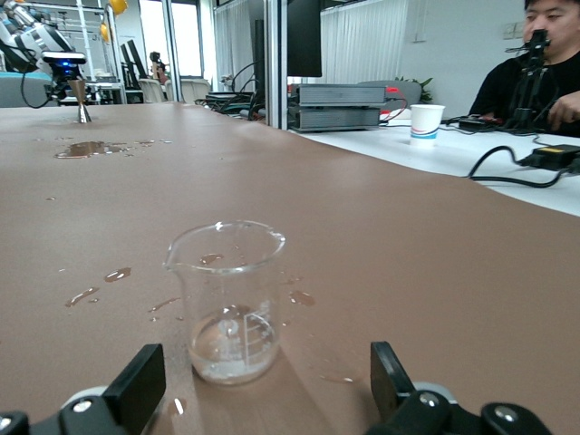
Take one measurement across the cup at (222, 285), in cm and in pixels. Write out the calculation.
Actual size ≈ 7.7 cm
Edge pixels: (216, 383), (227, 221)
Size in pixels = √((227 − 216)² + (383 − 221)²) = 162 px
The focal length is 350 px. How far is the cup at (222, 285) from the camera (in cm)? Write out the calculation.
Distance from the camera = focal length × actual size / size in pixels = 350 × 7.7 / 162 = 16.6 cm
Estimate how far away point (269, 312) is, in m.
0.172
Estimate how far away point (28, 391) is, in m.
0.156
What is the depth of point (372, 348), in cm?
14.3
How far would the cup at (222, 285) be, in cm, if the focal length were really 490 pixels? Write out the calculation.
Distance from the camera = focal length × actual size / size in pixels = 490 × 7.7 / 162 = 23.3 cm
